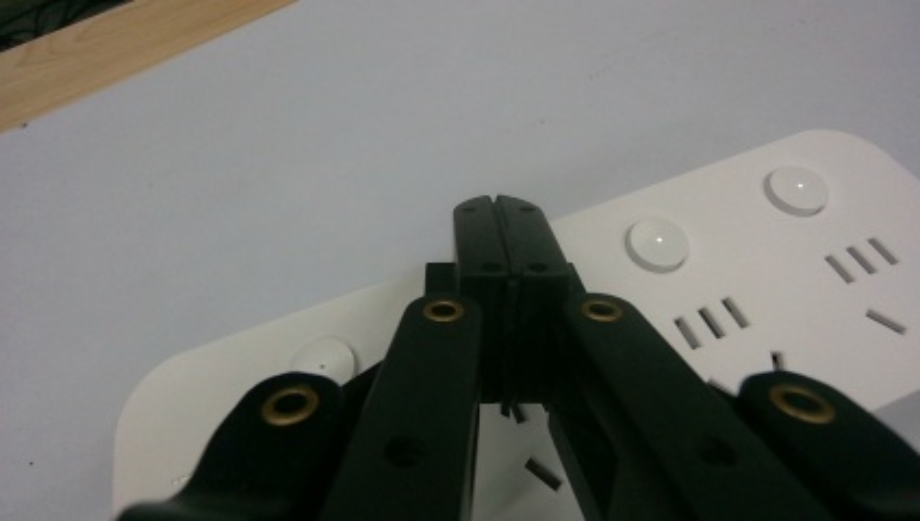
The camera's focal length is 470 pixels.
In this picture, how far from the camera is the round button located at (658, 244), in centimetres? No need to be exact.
12 cm
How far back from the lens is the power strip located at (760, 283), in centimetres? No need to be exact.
11 cm
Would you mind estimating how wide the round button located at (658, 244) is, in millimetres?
16 mm
